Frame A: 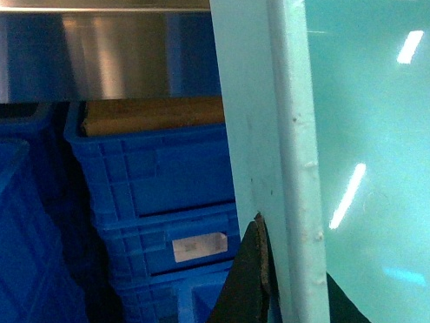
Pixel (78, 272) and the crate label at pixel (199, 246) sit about 22.2cm from each other.
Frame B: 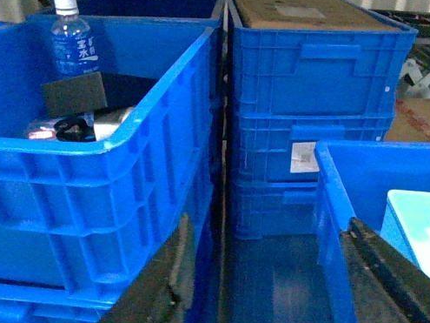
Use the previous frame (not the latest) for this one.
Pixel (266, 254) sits 8.3cm from the camera.
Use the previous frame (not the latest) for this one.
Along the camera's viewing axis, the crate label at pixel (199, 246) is 61.1cm out.
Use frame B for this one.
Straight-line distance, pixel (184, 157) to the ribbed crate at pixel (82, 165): 24.7cm.
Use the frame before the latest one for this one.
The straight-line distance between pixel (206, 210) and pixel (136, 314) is 28.3cm.
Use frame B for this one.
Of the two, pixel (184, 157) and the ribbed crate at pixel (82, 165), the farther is pixel (184, 157).
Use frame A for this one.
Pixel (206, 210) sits 56.1cm from the camera.
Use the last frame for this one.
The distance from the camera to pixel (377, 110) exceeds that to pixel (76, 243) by 36.6cm.
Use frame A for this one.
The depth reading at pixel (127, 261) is 58.9cm.
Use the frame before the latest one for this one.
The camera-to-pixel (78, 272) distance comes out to 63.9cm.
